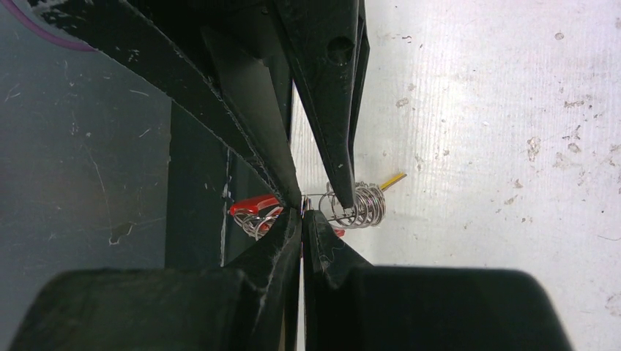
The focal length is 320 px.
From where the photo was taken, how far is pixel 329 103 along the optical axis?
0.104m

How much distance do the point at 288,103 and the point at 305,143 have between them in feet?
0.147

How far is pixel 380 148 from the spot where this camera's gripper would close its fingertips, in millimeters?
182

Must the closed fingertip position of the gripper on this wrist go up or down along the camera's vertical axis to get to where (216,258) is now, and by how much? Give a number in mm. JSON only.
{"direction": "down", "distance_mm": 73}

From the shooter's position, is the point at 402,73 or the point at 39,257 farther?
the point at 39,257

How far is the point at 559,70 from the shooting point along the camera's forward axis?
27.9 centimetres

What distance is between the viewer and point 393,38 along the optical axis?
0.305 m

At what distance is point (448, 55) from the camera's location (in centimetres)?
29.6

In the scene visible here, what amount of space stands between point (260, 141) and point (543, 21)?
30.5 centimetres

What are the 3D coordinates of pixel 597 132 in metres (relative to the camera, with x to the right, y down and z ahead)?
(0.253, -0.037, 0.274)

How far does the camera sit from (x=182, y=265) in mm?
354

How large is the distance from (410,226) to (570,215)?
138 millimetres

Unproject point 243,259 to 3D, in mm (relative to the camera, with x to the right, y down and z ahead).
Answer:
(-17, 23, 84)

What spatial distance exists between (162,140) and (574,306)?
0.436 m

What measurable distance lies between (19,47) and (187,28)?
46.2cm

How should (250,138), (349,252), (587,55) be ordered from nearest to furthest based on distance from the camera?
(349,252) < (250,138) < (587,55)

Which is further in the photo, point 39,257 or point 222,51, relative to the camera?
point 39,257

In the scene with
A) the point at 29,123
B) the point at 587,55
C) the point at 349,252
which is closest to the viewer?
the point at 349,252

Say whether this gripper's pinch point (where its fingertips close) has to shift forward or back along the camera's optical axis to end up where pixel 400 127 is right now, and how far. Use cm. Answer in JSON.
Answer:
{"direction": "forward", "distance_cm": 15.6}

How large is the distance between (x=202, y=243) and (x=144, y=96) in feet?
0.588

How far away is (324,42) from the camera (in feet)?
0.286

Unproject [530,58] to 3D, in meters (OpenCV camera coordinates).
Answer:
(0.200, -0.105, 0.283)

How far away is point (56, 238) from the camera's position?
0.386m

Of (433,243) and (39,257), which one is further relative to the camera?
(39,257)

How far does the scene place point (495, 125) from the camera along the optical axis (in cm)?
29.0

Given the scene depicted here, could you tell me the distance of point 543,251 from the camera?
284mm

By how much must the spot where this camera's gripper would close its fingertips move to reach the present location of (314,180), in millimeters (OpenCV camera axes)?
(9, -13, 175)
